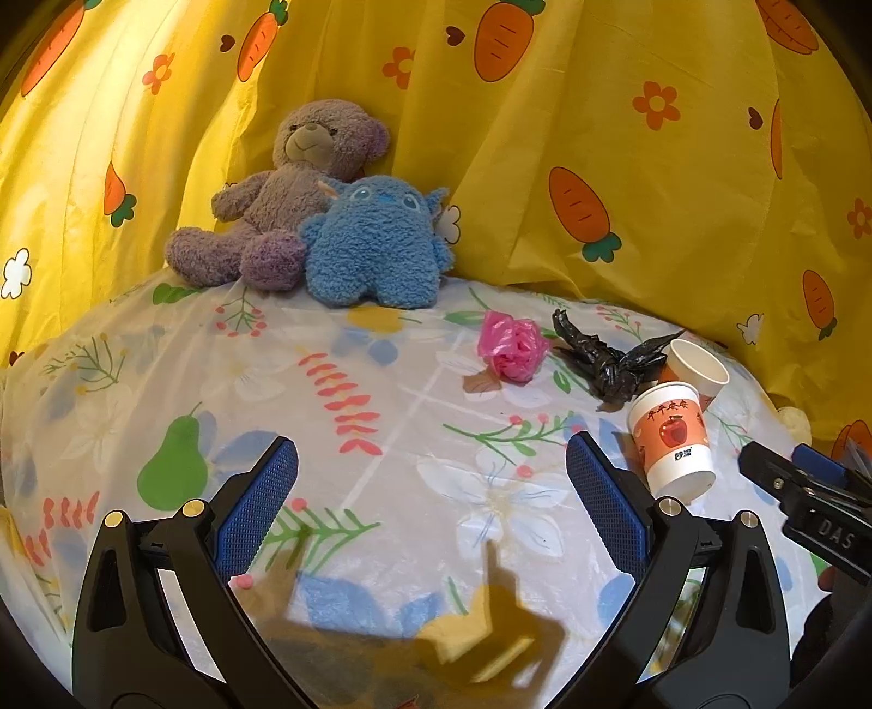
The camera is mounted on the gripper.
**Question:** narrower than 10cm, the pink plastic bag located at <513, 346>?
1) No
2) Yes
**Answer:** 2) Yes

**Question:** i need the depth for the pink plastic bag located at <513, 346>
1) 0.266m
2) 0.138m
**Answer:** 1) 0.266m

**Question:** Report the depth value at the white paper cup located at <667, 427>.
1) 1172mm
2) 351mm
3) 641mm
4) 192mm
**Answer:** 4) 192mm

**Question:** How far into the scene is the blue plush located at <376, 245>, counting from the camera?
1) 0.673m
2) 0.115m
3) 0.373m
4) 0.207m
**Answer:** 3) 0.373m

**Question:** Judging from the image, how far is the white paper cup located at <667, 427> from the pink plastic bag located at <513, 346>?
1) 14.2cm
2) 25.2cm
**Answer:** 1) 14.2cm

